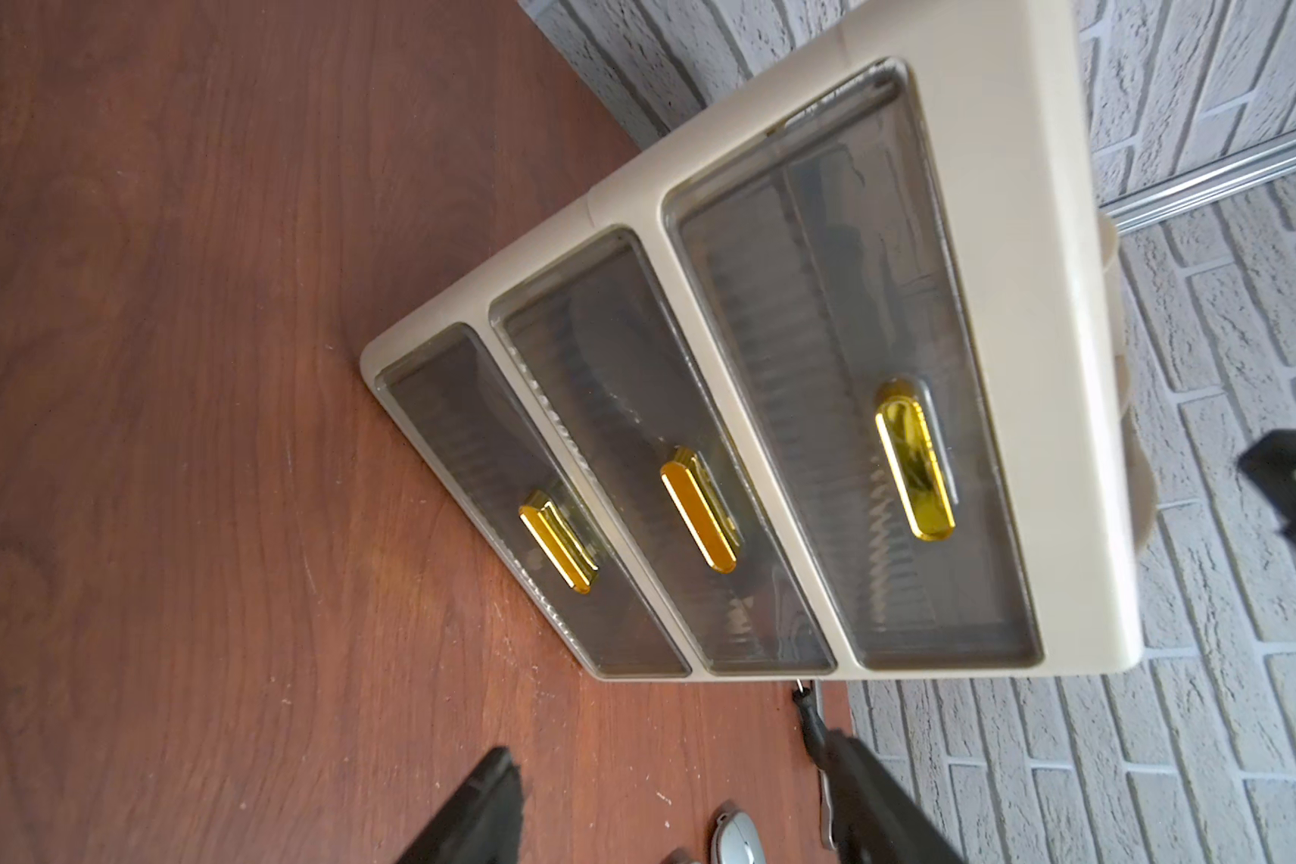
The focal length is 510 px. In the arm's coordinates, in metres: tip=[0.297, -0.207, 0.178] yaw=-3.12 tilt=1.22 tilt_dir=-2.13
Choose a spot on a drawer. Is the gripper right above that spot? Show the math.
Drawer: pixel (587, 329)
Spot straight below the gripper: (288, 741)
Error right in the image ≈ 0.010 m
Error up in the image ≈ 0.121 m
Image right, in the arm's axes = (cos(yaw), sin(yaw)) = (cos(-3.12), sin(-3.12)) = (-1.000, -0.022)
Image up, in the arm's axes = (-sin(yaw), cos(yaw)) = (0.022, -1.000)
Move = error right × image right + error up × image up = 0.010 × (-1.000, -0.022) + 0.121 × (0.022, -1.000) = (-0.007, -0.121) m
New position = tip + move = (0.297, -0.207) + (-0.007, -0.121) = (0.290, -0.328) m
Length of the move = √((-0.007)² + (-0.121)²) = 0.121 m
Lined up (within 0.02 m)? 0.121 ≥ 0.02, so no
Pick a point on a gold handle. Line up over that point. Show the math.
Gold handle: pixel (900, 421)
Spot straight below the gripper: (288, 741)
Error right in the image ≈ 0.054 m
Error up in the image ≈ 0.079 m
Image right, in the arm's axes = (cos(yaw), sin(yaw)) = (cos(-3.12), sin(-3.12)) = (-1.000, -0.022)
Image up, in the arm's axes = (-sin(yaw), cos(yaw)) = (0.022, -1.000)
Move = error right × image right + error up × image up = 0.054 × (-1.000, -0.022) + 0.079 × (0.022, -1.000) = (-0.052, -0.080) m
New position = tip + move = (0.297, -0.207) + (-0.052, -0.080) = (0.245, -0.287) m
Length of the move = √((-0.052)² + (-0.080)²) = 0.095 m
Already lined up (within 0.02 m)? 0.095 ≥ 0.02, so no
